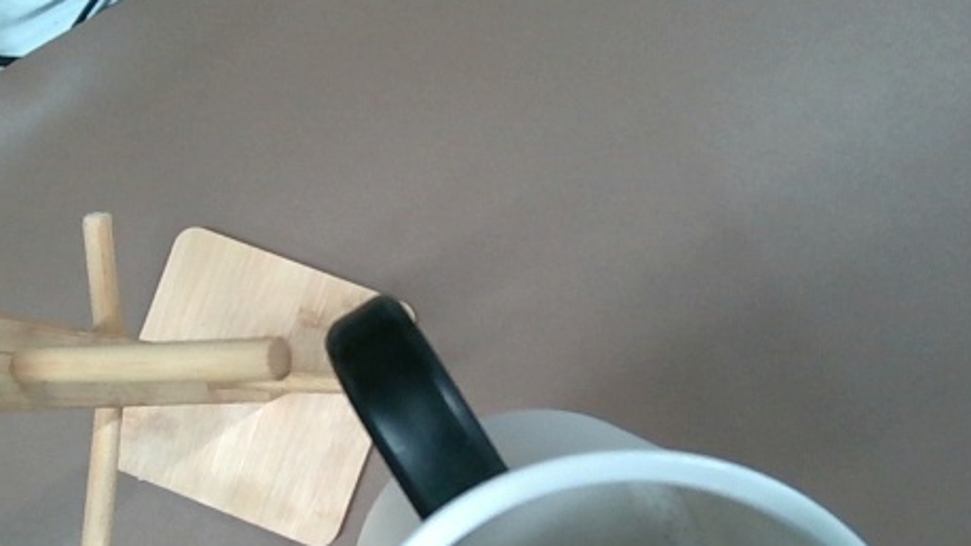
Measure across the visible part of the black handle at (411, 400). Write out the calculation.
True span ≈ 1.5 cm
Endpoints: (367, 427), (449, 378)
Span in the image = sqrt((449 - 367)^2 + (427 - 378)^2) = 96 px
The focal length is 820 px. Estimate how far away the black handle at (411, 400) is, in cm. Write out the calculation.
Depth = focal length * true span / span in the image = 820 * 1.5 / 96 = 12.8 cm
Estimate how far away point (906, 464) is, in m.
0.488
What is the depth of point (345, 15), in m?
0.522
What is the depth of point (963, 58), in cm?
49.3
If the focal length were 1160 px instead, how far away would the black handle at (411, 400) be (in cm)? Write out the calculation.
Depth = focal length * true span / span in the image = 1160 * 1.5 / 96 = 18.1 cm
